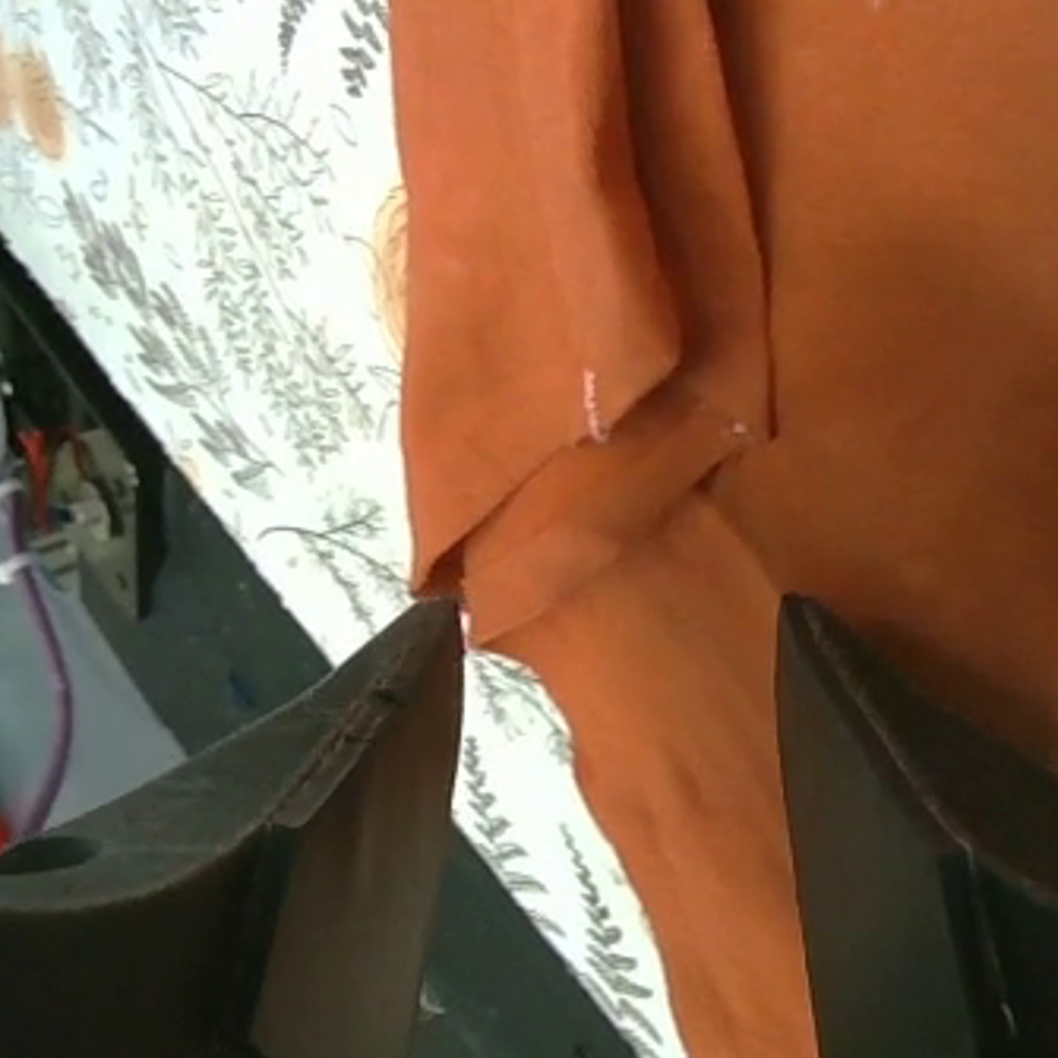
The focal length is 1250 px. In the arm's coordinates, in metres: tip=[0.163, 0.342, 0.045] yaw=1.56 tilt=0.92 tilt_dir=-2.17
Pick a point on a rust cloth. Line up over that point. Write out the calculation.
Rust cloth: at (841, 33)
Spot straight below the gripper: (737, 570)
Gap right in the image: about 0.010 m
Gap up in the image: about 0.067 m
Image right, in the arm's axes = (cos(yaw), sin(yaw)) = (cos(1.56), sin(1.56)) = (0.011, 1.000)
Image up, in the arm's axes = (-sin(yaw), cos(yaw)) = (-1.000, 0.011)
Move = gap right * image right + gap up * image up = 0.010 * (0.011, 1.000) + 0.067 * (-1.000, 0.011) = (-0.067, 0.011) m
Goal = tip + move = (0.163, 0.342) + (-0.067, 0.011) = (0.096, 0.353) m
Distance to move = sqrt((-0.067)^2 + 0.011^2) = 0.068 m
Lined up to begin with (within 0.02 m)? 0.068 >= 0.02, so no
